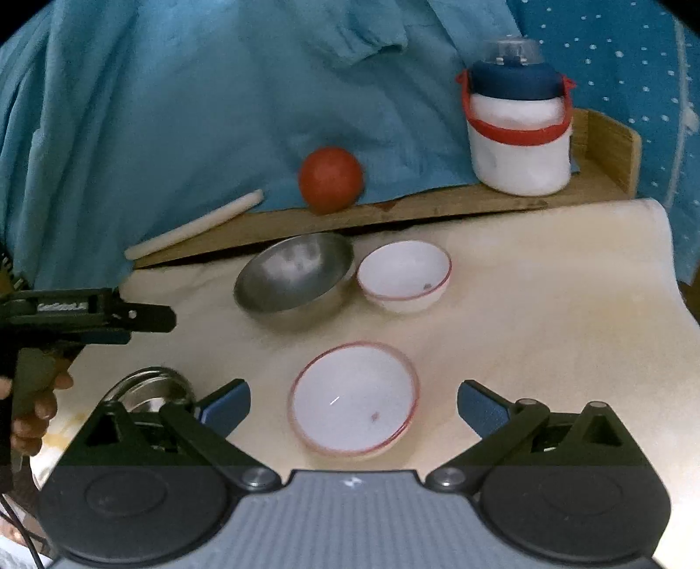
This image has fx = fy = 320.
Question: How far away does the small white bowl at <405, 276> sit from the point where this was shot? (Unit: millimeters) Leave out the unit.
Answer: 320

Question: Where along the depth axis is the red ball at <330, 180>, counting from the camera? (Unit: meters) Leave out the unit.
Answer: 0.309

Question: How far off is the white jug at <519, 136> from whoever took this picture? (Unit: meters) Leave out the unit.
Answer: 0.213

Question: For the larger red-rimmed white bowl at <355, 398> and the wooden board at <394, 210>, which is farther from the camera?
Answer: wooden board

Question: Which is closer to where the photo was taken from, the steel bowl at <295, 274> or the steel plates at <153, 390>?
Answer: steel plates

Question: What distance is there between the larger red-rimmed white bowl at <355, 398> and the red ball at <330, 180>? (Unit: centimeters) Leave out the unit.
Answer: 21.1

